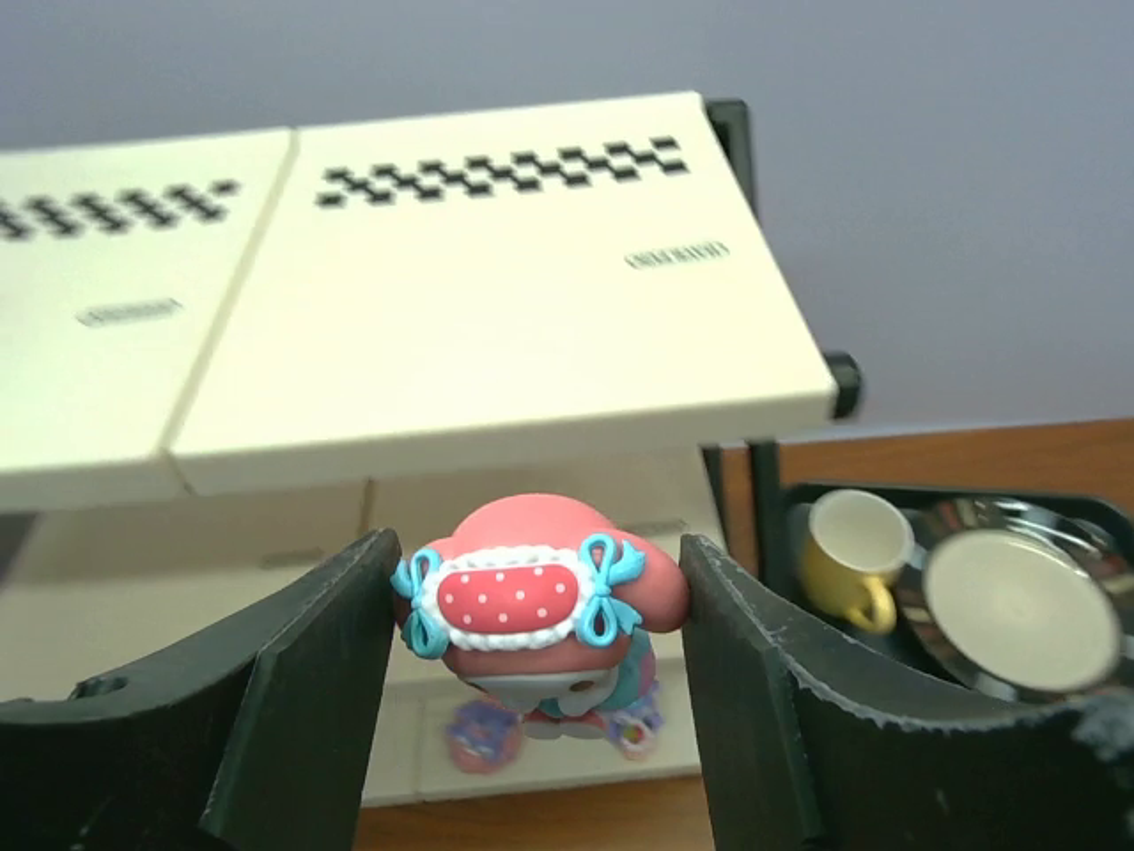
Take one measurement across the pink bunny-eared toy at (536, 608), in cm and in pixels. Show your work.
Actual size ≈ 3.8 cm
Edge pixels: (479, 688), (604, 515)
Size in pixels = √((604 − 479)² + (688 − 515)²) = 213 px
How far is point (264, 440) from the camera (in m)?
0.234
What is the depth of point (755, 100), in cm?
51.0
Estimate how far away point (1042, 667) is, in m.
0.580
